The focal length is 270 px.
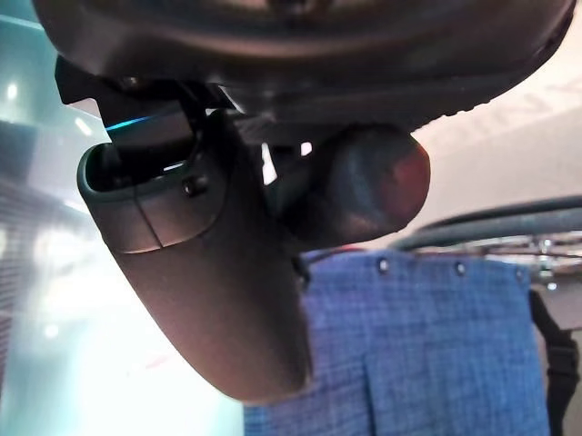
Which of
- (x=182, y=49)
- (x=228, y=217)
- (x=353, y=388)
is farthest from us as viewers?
(x=353, y=388)

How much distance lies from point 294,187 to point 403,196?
0.03 meters

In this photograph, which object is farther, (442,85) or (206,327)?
(206,327)

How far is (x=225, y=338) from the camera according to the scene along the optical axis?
7.7 centimetres

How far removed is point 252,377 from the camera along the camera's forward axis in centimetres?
8.5

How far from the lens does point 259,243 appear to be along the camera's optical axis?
0.07 m

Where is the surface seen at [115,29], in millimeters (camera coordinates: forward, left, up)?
(38, 24, 27)

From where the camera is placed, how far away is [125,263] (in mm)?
67

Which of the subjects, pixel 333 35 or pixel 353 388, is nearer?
pixel 333 35

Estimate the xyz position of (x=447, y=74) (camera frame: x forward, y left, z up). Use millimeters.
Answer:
(50, -29, 28)

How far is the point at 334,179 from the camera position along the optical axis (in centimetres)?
6.8

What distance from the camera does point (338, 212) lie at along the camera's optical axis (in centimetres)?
6.9

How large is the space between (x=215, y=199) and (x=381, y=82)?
0.04 metres

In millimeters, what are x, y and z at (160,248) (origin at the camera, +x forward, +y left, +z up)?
(62, 29, -5)

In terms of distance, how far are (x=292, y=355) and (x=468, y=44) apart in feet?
0.28

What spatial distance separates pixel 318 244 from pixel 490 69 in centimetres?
5.4

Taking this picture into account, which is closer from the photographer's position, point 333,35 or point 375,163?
point 333,35

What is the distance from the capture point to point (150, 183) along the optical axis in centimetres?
5.6

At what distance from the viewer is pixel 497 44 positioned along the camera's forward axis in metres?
0.04

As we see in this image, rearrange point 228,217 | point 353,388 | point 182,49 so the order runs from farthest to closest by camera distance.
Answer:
point 353,388 → point 228,217 → point 182,49

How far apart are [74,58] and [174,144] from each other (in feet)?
0.06

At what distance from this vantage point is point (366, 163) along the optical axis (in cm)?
6.4

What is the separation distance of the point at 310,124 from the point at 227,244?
0.117 ft
